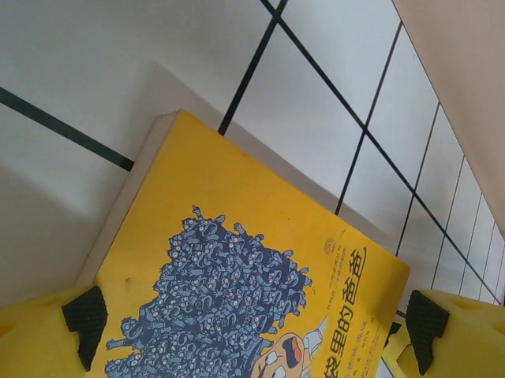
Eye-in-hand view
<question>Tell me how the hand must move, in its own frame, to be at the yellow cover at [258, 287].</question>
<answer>right by 0.1 inches, down by 1.0 inches and forward by 1.4 inches</answer>
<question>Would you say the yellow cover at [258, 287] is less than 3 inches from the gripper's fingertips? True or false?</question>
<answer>true</answer>
